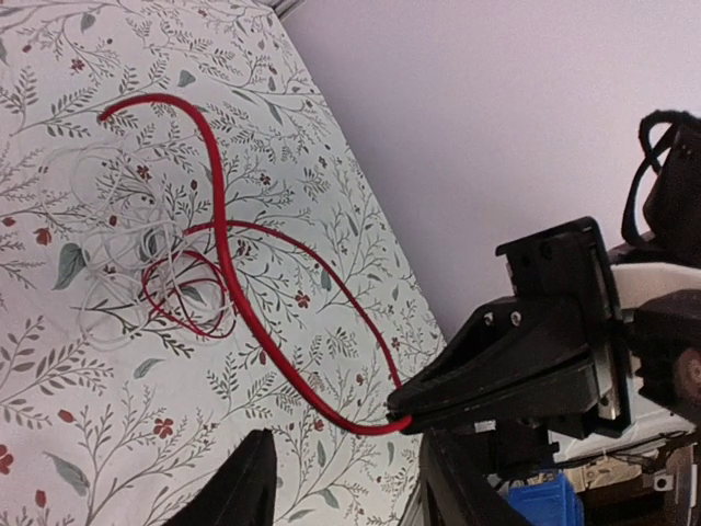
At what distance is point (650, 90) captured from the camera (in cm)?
38.6

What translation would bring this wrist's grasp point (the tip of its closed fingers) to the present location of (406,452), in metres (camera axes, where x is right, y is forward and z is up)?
(0.068, 0.292, -0.170)

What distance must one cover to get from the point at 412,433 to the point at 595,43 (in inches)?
22.84

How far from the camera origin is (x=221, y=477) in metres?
0.07

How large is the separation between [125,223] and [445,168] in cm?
47.1

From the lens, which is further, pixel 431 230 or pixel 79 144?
pixel 431 230

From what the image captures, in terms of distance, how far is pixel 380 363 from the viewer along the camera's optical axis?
1.346ft

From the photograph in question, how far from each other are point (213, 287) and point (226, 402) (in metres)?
0.09

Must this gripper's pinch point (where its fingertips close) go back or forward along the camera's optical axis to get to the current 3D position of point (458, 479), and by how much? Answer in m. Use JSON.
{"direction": "back", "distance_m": 0.027}

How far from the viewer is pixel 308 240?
38.8 centimetres

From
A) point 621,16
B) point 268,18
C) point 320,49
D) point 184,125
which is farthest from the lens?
point 320,49

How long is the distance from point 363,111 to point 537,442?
55.5cm

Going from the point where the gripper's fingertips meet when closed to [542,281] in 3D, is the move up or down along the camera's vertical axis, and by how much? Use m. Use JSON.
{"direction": "up", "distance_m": 0.042}

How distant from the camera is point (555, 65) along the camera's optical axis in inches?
17.40

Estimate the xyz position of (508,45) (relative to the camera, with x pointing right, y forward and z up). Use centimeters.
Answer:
(24.3, 46.3, 31.9)

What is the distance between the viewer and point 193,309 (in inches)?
9.74

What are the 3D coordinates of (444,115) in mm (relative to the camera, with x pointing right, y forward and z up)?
(151, 540, 221)

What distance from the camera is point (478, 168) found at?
0.54m

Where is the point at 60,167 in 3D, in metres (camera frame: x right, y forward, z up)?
(-0.189, 0.192, 0.060)

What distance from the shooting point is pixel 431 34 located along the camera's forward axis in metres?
0.51

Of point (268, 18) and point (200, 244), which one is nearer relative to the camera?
point (200, 244)

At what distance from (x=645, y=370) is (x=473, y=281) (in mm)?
518

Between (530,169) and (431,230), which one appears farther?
(431,230)

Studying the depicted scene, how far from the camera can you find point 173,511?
0.569 feet

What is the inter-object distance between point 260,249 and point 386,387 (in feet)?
0.69

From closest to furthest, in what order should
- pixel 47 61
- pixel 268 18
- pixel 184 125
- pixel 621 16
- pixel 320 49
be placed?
1. pixel 47 61
2. pixel 184 125
3. pixel 621 16
4. pixel 268 18
5. pixel 320 49

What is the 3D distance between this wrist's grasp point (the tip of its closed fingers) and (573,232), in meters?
0.12
